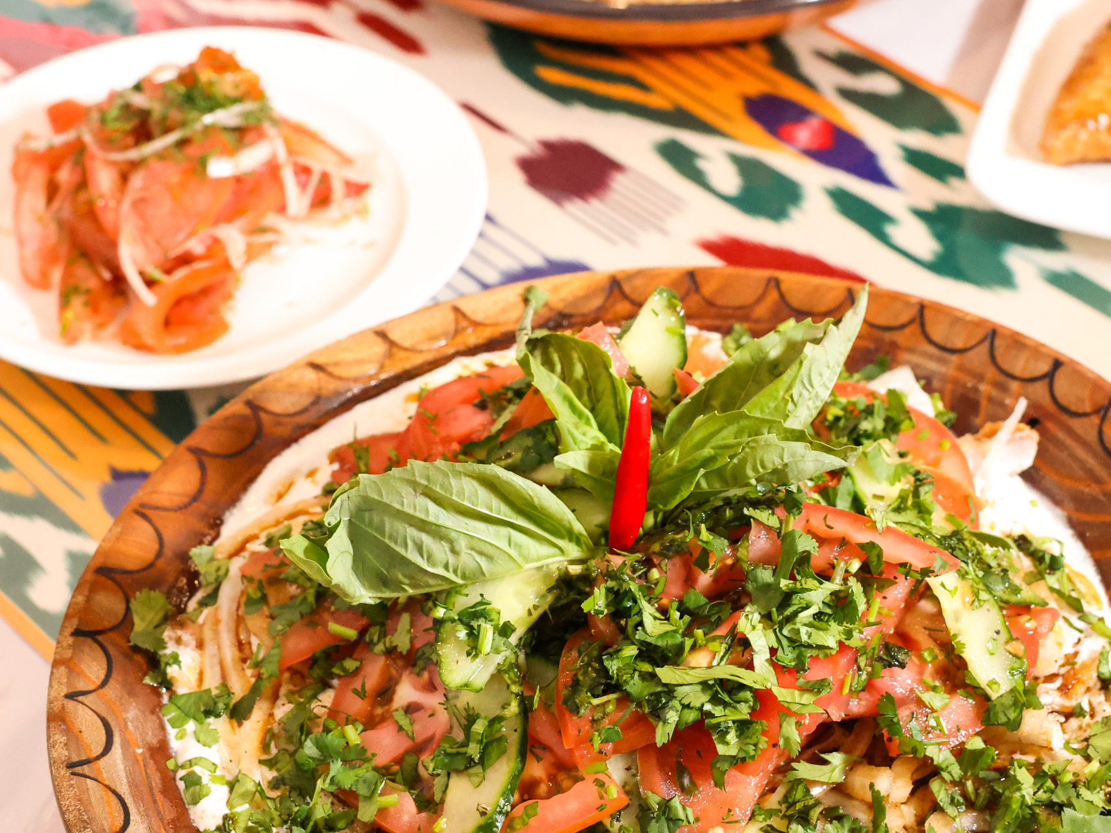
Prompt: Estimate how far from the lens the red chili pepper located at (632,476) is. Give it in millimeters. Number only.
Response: 514

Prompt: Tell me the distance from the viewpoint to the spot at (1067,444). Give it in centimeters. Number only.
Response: 60.7

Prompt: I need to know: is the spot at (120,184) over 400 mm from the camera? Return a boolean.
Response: true

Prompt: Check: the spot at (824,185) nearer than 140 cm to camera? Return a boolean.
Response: true

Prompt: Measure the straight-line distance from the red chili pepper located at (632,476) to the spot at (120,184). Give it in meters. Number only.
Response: 0.299

